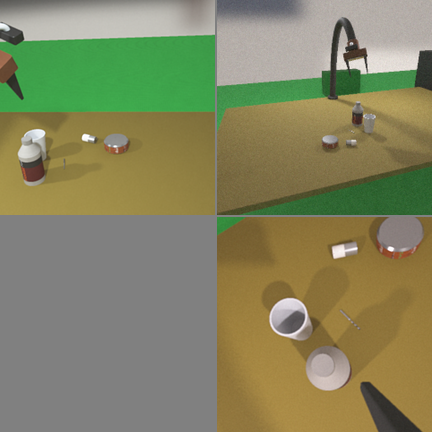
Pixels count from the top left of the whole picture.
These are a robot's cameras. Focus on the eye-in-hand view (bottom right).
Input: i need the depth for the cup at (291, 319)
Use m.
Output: 0.452 metres
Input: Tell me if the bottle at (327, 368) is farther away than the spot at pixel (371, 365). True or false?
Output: false
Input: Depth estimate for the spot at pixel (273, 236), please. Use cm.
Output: 53.9 centimetres
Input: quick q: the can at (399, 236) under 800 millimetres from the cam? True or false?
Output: true
